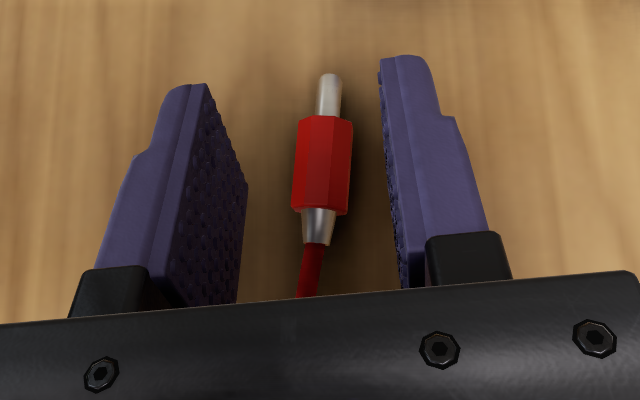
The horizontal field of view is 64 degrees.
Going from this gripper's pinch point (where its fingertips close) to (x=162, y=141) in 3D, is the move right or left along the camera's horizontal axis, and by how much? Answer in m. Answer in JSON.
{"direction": "left", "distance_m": 0.029}

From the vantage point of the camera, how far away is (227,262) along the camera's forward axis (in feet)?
0.384

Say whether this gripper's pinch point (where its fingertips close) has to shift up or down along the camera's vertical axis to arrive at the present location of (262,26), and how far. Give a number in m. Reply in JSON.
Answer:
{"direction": "up", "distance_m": 0.044}

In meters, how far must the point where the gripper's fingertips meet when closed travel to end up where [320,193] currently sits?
0.025

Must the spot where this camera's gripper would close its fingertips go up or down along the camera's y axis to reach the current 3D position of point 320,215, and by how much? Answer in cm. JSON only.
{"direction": "down", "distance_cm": 2.2}

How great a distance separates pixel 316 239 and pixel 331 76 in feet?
0.170

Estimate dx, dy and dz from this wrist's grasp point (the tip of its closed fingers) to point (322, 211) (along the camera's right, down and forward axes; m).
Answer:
(0.004, 0.021, 0.021)

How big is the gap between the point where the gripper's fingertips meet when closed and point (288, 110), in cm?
4.6

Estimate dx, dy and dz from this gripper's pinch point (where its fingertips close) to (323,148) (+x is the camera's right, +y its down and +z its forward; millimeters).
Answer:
(5, 2, 22)

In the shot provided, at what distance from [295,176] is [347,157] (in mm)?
17

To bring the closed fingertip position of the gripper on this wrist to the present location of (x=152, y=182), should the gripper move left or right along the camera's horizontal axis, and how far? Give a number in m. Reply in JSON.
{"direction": "left", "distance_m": 0.028}

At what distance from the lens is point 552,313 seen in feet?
0.205

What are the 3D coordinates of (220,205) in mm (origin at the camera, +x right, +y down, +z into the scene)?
(-23, 1, 118)

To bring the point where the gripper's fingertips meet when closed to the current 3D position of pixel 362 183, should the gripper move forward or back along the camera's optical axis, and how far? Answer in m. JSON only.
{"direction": "forward", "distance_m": 0.035}

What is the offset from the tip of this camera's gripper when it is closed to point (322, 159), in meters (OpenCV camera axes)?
(0.004, 0.006, 0.021)

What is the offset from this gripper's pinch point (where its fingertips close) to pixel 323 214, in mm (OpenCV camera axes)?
(5, 22, 21)

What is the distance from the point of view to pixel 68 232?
0.574 feet

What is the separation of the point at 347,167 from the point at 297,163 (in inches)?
0.60

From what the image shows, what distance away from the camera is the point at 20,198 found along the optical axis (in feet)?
0.590

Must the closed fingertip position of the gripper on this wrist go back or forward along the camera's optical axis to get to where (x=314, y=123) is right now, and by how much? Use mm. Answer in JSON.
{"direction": "forward", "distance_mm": 24}
